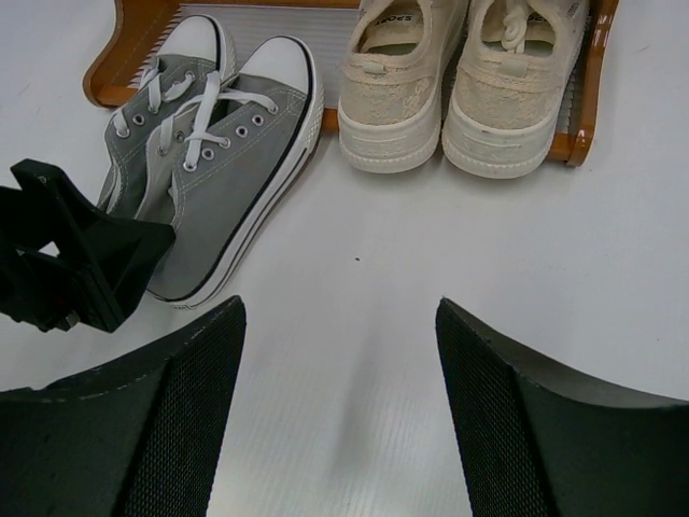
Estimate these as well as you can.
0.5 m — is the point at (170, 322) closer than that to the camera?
Yes
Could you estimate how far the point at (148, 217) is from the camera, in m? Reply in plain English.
0.320 m or so.
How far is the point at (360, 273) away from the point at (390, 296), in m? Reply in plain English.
Straight line: 0.030 m.
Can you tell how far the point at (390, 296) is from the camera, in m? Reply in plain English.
Maybe 0.308 m.
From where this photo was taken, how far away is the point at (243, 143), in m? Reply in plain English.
The point at (243, 143) sits about 0.320 m away.
